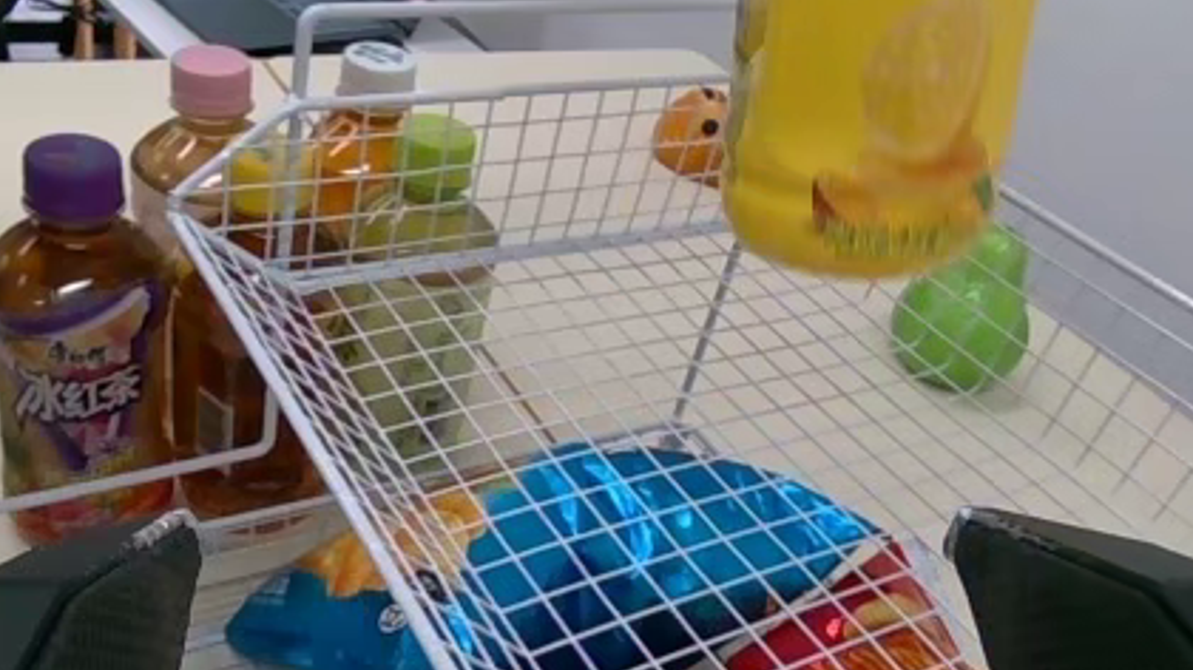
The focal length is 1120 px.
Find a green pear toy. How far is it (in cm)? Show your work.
Pixel: (958, 316)
Endpoints: (904, 368), (1025, 283)
Span in the image = sqrt((1025 - 904)^2 + (368 - 283)^2) = 148 px
Actual span: about 7.6 cm
Depth = focal length * actual span / span in the image = 1120 * 7.6 / 148 = 57.5 cm
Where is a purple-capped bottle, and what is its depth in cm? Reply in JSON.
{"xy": [75, 279], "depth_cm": 33.5}
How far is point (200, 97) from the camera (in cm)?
38.5
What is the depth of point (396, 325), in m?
0.372
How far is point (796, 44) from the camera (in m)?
0.189
